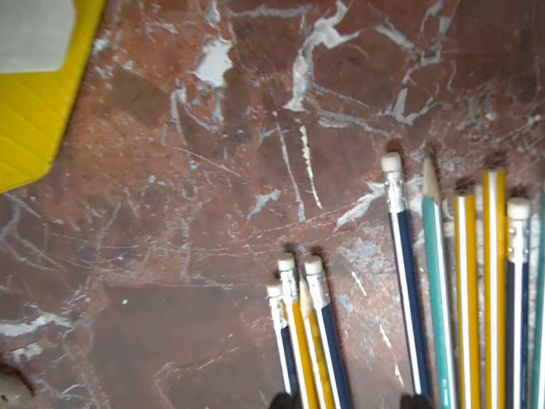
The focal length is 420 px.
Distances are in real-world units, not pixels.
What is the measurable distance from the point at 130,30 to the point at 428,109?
0.440ft

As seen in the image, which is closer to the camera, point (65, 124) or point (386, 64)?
point (386, 64)

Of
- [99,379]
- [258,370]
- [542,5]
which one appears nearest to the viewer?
[542,5]

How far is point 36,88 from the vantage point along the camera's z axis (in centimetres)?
20.0

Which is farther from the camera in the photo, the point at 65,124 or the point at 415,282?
the point at 65,124

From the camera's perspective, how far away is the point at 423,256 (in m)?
0.155

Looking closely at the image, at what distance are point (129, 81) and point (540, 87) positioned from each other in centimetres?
17.2

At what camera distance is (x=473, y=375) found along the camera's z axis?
0.505ft

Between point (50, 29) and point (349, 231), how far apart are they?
134 millimetres

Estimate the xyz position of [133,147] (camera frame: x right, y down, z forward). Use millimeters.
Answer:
(-64, -26, 216)

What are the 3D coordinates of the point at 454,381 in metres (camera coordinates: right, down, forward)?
(0.072, 0.065, 0.160)

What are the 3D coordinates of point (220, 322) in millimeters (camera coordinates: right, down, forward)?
(-23, 54, 224)

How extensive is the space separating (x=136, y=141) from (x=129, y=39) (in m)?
0.043

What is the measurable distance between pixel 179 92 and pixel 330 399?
143 millimetres

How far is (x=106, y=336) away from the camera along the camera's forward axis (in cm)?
27.7

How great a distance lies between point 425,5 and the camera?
0.126m

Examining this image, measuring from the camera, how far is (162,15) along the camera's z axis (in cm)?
18.2

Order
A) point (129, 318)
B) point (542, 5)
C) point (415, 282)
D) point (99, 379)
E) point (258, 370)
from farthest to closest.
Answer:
point (99, 379) > point (129, 318) > point (258, 370) > point (415, 282) > point (542, 5)

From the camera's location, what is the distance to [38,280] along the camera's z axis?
0.295 m

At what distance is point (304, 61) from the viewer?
0.155 metres

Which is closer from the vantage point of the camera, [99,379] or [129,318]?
[129,318]

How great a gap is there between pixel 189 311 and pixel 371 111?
0.141 metres

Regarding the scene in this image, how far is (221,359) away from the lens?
0.232 m
